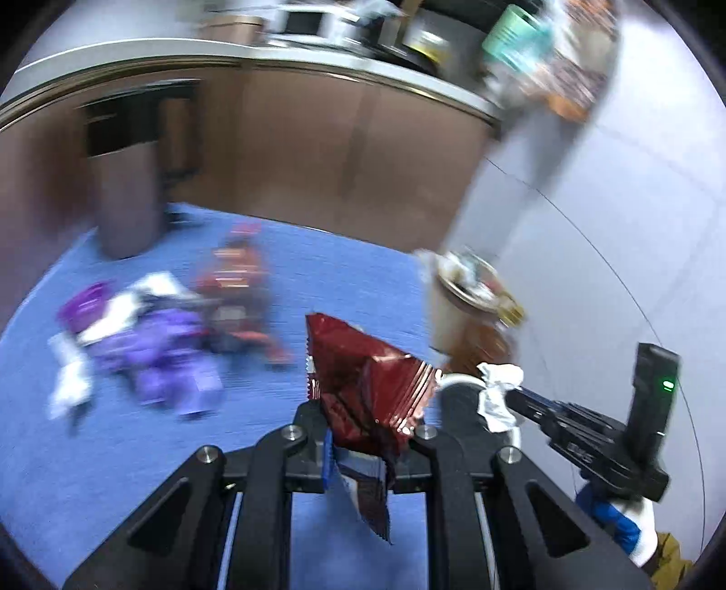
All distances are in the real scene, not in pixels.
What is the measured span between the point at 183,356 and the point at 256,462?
0.191m

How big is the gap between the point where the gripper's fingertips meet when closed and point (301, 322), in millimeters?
177

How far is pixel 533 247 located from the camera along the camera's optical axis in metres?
0.728

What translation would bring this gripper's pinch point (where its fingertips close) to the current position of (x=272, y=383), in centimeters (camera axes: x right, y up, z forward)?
(-7.8, -3.6, 10.7)

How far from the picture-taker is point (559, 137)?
57.3cm

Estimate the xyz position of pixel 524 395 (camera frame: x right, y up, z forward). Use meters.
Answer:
(0.146, -0.080, 0.206)

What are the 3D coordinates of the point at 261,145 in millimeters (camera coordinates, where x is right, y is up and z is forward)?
(-357, 586, 855)

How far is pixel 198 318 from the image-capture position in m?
0.224

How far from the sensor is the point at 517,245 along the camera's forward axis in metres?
0.815

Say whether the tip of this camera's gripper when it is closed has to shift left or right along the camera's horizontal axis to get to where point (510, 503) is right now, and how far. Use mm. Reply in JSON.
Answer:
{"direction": "right", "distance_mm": 35}

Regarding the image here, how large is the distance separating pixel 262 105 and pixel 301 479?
1.060 meters

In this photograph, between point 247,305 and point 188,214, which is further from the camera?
point 188,214

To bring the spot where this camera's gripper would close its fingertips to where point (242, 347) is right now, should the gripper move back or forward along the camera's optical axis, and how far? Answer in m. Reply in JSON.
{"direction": "forward", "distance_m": 0.125}

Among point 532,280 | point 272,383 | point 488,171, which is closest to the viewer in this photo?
point 272,383

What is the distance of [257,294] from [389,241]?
96.5 cm

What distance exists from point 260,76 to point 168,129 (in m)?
0.690

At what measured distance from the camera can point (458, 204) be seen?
981mm

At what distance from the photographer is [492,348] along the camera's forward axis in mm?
705

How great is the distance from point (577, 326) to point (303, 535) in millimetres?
673

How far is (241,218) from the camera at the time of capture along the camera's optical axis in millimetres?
413

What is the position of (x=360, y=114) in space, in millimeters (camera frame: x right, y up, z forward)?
(5, 638, 772)

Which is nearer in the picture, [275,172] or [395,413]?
[395,413]

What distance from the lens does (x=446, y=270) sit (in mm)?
805

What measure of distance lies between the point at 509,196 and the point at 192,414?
0.956m

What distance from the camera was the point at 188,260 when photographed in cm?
31.9

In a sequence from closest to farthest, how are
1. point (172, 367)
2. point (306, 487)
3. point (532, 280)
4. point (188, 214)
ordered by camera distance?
1. point (306, 487)
2. point (172, 367)
3. point (188, 214)
4. point (532, 280)

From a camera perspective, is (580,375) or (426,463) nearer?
(426,463)
